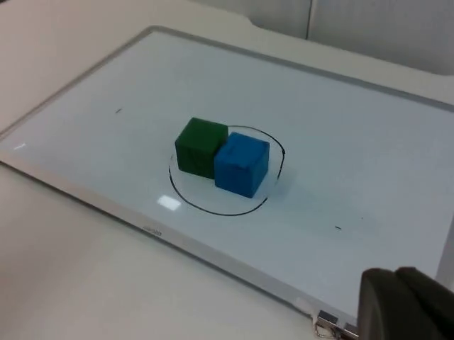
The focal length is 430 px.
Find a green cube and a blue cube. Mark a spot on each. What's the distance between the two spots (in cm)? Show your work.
Green cube: at (201, 146), depth ≈ 48.8 cm
Blue cube: at (242, 163), depth ≈ 46.7 cm
Offset in the image plane ≈ 4.9 cm
Depth offset = 48.8 - 46.7 = 2.1 cm
Distance = √(offset in the image plane² + depth offset²) = √(4.9² + 2.1²) = 5.3 cm
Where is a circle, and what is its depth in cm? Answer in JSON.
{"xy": [213, 208], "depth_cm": 49.0}
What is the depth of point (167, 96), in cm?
64.4
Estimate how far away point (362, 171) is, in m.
0.525
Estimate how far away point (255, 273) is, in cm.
43.2
